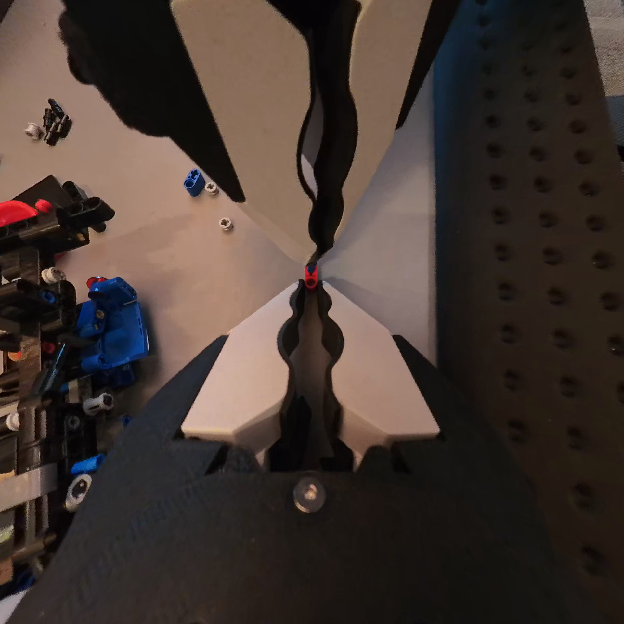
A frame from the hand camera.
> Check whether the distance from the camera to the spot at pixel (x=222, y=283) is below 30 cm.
Yes.
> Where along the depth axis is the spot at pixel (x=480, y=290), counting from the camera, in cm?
Approximately 13.4 cm.
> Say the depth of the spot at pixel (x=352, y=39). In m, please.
Approximately 0.060 m.
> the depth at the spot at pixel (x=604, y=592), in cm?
Approximately 9.9 cm.
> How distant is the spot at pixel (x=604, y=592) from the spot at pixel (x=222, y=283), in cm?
Approximately 21.4 cm.
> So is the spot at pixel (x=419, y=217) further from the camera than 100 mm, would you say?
Yes.
